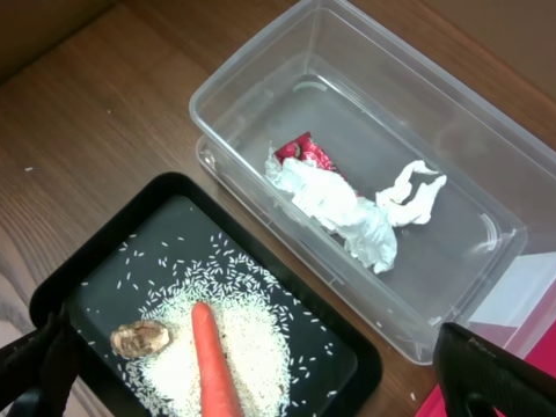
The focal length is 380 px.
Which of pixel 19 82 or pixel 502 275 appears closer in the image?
pixel 502 275

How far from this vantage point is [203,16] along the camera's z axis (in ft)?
1.537

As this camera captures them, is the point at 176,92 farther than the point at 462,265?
Yes

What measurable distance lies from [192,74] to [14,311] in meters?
0.317

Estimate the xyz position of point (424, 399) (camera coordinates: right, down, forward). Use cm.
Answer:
(13.6, 17.7, 35.5)

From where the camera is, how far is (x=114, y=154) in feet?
1.326

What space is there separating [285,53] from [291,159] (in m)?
0.113

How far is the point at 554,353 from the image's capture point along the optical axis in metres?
0.374

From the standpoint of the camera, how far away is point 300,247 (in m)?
0.380

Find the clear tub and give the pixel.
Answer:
(233, 86)

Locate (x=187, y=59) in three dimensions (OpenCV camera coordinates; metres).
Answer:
(-0.111, -0.180, 0.448)

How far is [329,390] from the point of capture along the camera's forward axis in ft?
1.144

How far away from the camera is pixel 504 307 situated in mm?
322

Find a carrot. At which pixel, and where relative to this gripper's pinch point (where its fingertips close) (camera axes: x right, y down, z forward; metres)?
(214, 371), offset (-0.048, 0.107, 0.226)

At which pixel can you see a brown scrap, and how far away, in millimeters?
(140, 339), 317 millimeters

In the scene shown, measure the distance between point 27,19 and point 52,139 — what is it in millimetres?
135

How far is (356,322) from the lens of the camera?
36.8cm

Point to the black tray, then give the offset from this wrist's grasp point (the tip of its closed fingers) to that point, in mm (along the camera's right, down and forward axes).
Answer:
(94, 291), offset (-173, 47, 262)

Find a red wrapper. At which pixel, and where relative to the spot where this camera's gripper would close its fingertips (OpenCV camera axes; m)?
(304, 152), offset (0.033, -0.093, 0.301)

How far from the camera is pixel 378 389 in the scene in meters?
0.353

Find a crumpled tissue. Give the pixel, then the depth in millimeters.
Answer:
(348,209), 337 millimeters

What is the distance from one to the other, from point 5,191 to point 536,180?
52.4 centimetres

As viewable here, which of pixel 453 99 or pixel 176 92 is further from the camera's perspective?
pixel 176 92
